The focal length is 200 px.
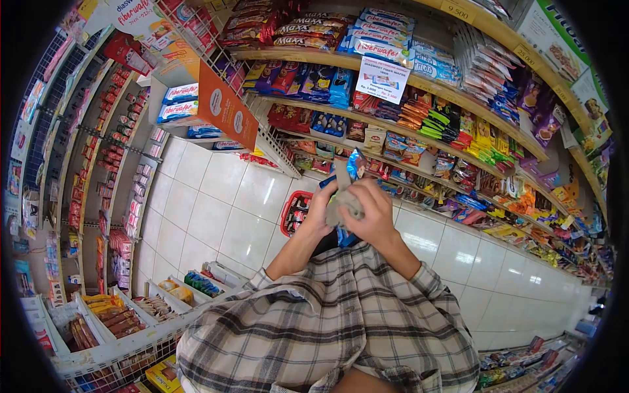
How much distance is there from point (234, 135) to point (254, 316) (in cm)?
38.5

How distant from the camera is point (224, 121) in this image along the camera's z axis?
1.247 ft

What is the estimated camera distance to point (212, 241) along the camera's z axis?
135.4cm

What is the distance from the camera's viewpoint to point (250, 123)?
50.9 centimetres

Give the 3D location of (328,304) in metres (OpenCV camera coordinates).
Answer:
(0.022, 0.163, 0.280)

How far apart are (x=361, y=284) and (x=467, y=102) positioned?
0.413 metres

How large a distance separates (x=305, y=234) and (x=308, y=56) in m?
0.370

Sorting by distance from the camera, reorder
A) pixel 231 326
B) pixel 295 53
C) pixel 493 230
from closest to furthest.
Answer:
pixel 231 326, pixel 295 53, pixel 493 230

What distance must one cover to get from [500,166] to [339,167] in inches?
21.59

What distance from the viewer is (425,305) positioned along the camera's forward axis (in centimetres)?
25.5

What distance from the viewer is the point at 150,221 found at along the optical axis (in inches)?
52.90

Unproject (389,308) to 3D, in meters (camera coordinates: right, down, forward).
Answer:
(0.107, 0.156, 0.241)

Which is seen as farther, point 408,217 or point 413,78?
point 408,217

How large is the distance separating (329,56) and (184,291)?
110.0 cm

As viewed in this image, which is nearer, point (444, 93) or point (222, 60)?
point (444, 93)

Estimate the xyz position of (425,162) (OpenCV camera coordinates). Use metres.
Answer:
(0.445, -0.145, 0.709)

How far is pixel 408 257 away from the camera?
34.1 cm

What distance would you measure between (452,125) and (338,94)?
31.2 centimetres

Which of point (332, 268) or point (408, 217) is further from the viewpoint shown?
point (408, 217)

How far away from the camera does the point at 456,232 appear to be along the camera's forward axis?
1.148 m

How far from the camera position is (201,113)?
0.967 feet

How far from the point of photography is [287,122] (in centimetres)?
73.0

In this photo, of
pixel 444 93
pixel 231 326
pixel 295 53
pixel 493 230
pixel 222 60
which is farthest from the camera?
pixel 493 230
